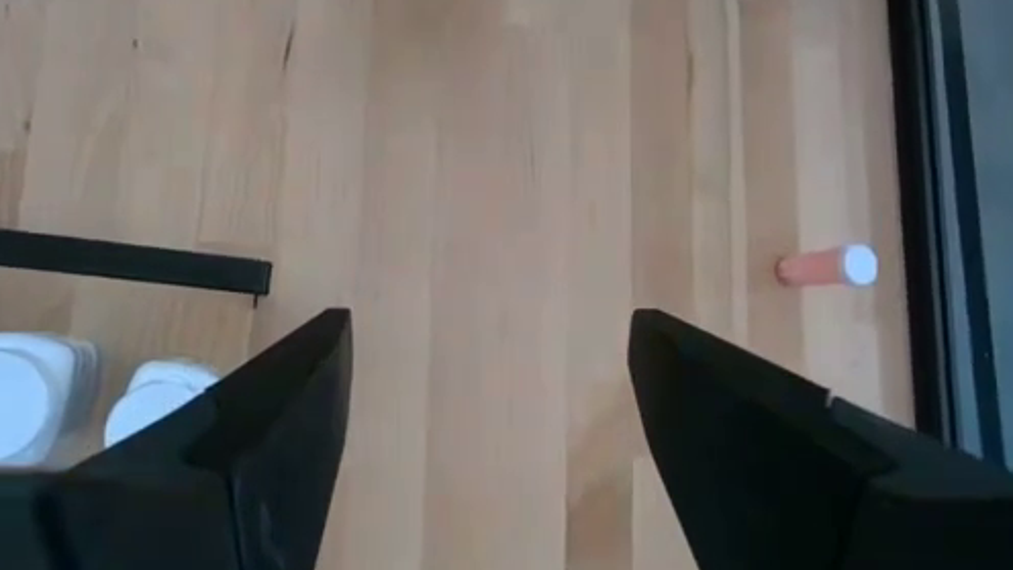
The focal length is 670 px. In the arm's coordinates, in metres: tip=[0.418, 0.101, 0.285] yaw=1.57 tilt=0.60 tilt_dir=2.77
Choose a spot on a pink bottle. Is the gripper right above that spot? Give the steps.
Pink bottle: pixel (830, 266)
Where the gripper would land: (314, 363)
Error right in the picture: about 0.333 m
Error up in the picture: about 0.063 m
Picture right, in the arm's axes = (cos(yaw), sin(yaw)) = (cos(1.57), sin(1.57)) = (0.001, 1.000)
Picture up, in the arm's axes = (-sin(yaw), cos(yaw)) = (-1.000, 0.001)
Move = error right * picture right + error up * picture up = 0.333 * (0.001, 1.000) + 0.063 * (-1.000, 0.001) = (-0.063, 0.333) m
New position = tip + move = (0.418, 0.101) + (-0.063, 0.333) = (0.355, 0.434) m
Length of the move = sqrt((-0.063)^2 + 0.333^2) = 0.339 m
Lined up (within 0.02 m)? 0.339 >= 0.02, so no
